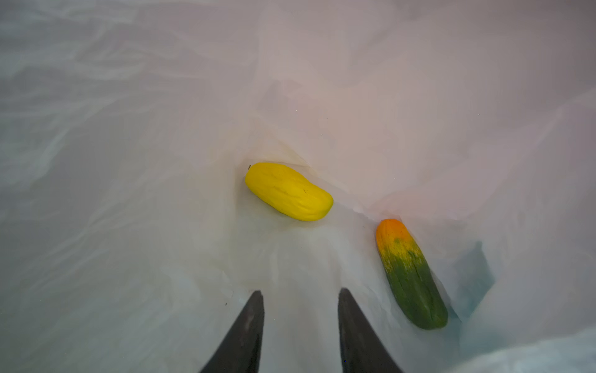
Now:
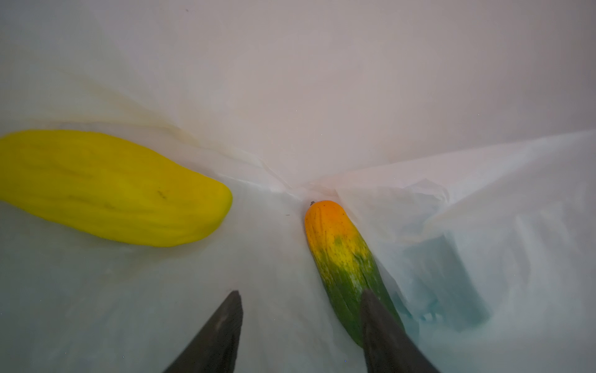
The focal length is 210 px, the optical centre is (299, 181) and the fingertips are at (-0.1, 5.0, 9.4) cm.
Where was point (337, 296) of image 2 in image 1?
[394, 280]
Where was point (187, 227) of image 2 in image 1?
[312, 209]
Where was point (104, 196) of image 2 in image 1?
[285, 188]
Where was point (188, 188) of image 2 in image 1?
[314, 191]
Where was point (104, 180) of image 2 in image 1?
[285, 181]
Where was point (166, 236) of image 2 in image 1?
[303, 212]
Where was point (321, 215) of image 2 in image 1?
[386, 225]
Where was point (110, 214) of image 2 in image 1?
[285, 196]
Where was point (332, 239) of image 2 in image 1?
[393, 239]
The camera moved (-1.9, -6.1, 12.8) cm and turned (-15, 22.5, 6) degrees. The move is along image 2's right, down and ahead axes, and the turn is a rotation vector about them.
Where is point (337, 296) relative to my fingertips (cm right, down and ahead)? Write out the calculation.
Same point in image 1: (394, 280)
Lens distortion: small
With the camera's turn undone = (394, 280) rotated by (15, -22.5, -6) degrees = (308, 208)
Disparity in y = 208 - 296 = -88 px
Pixels from centre = 208 - 181 = 27 px
Depth = (focal length * move down - pixels from centre * move ahead) / disparity = (210 * (-6.1) - 27 * 12.8) / (-88) = (-1281 - 345.6) / (-88) = -1626.6 / (-88) = 18.5 cm
Right of the camera ~ 3.3 cm
Down from the camera ~ 9.5 cm
From the fingertips = (right, down, depth) - fingertips = (3.3, 9.5, 18.5) - (-0.1, 5.0, 9.4) = (3.4, 4.5, 9.1) cm
Would the fingertips close on that exact spot? no
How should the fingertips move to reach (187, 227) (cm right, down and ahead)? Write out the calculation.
Same point in image 1: (312, 209)
Lens distortion: small
With the camera's turn undone = (312, 209) rotated by (15, -22.5, -6) degrees = (227, 156)
Disparity in y = 156 - 227 = -71 px
Pixels from centre = 156 - 181 = -25 px
Depth = (focal length * move down - pixels from centre * move ahead) / disparity = (210 * (-6.1) - (-25) * 12.8) / (-71) = (-1281 - (-320)) / (-71) = -961 / (-71) = 13.5 cm
Right of the camera ~ -7.2 cm
Down from the camera ~ 2.8 cm
From the fingertips = (right, down, depth) - fingertips = (-7.2, 2.8, 13.5) - (-0.1, 5.0, 9.4) = (-7.1, -2.2, 4.1) cm
Would the fingertips close on that exact spot? no
